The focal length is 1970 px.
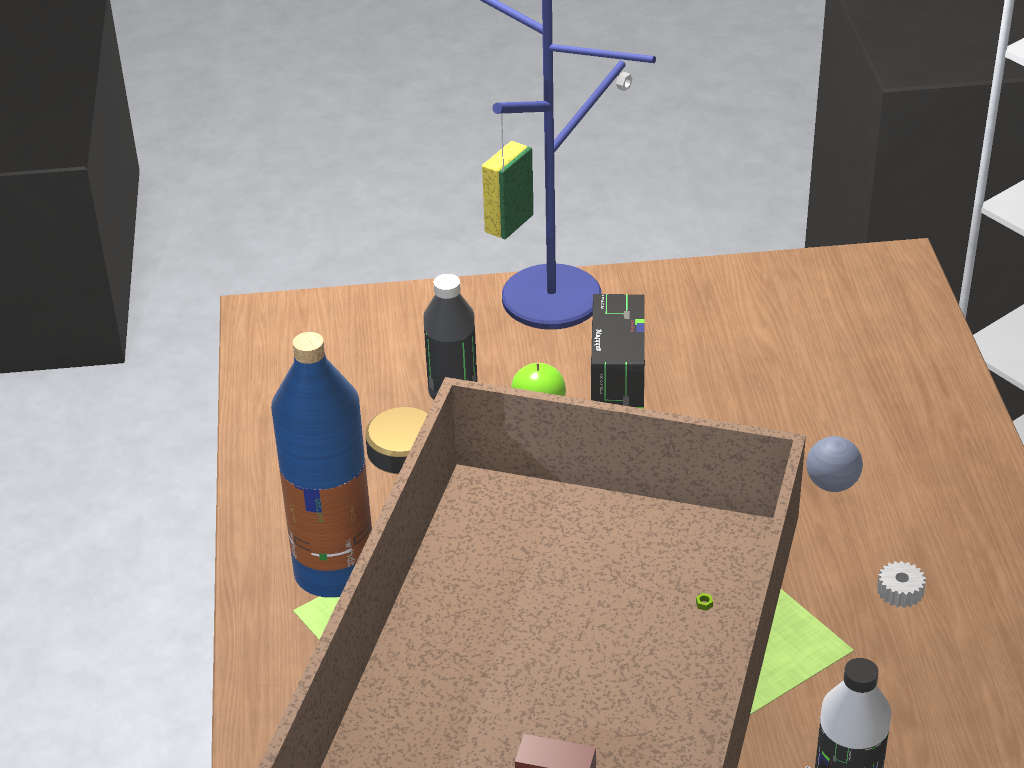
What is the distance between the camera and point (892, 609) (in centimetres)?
205.0

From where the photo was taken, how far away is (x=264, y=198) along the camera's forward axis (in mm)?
4198

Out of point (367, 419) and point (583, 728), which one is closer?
point (583, 728)

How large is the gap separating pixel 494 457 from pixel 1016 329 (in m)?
1.09

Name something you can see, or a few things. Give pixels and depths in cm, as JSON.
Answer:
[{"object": "gear", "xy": [901, 584], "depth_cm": 204.9}]

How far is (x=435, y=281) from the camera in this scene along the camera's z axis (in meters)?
2.24

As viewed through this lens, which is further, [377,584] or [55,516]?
[55,516]

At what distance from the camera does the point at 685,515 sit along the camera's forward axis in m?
2.16

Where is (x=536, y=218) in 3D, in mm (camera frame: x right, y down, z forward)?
(51, -346, 4115)

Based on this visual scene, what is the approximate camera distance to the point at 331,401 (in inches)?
76.13

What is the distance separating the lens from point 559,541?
2136 mm

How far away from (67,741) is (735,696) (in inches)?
61.42

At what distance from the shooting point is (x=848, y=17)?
10.394 ft

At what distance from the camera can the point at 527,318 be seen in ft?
7.96

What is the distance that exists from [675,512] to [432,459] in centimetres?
27.5

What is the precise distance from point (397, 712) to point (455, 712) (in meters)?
0.06

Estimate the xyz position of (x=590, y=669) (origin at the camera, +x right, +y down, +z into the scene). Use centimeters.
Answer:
(7.9, 28.9, 199.3)

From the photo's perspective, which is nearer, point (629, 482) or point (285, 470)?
point (285, 470)
